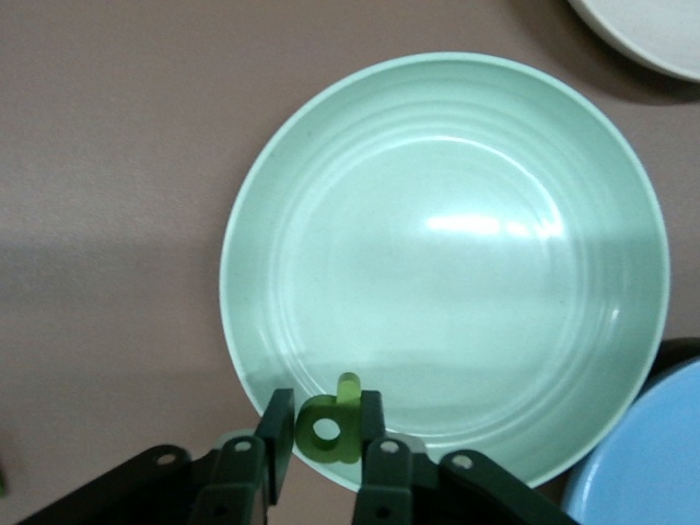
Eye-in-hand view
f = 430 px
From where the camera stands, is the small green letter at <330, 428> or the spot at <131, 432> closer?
small green letter at <330, 428>
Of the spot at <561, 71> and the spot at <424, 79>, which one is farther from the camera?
spot at <561, 71>
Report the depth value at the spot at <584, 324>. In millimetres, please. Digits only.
199
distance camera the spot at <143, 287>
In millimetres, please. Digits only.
197
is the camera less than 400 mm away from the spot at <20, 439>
yes
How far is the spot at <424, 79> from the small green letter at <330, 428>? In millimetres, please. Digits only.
145
